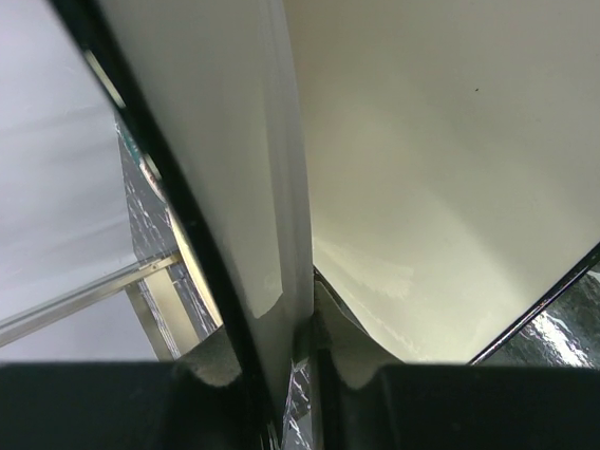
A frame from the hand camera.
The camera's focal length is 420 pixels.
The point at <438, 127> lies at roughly 17 cm from the camera.
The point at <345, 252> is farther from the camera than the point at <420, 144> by 7 cm.
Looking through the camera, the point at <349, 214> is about 23 cm away.
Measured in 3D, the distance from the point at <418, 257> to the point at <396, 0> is 11 cm.
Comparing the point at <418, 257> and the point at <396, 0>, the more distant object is the point at <418, 257>.
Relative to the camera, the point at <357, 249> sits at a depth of 24 cm.
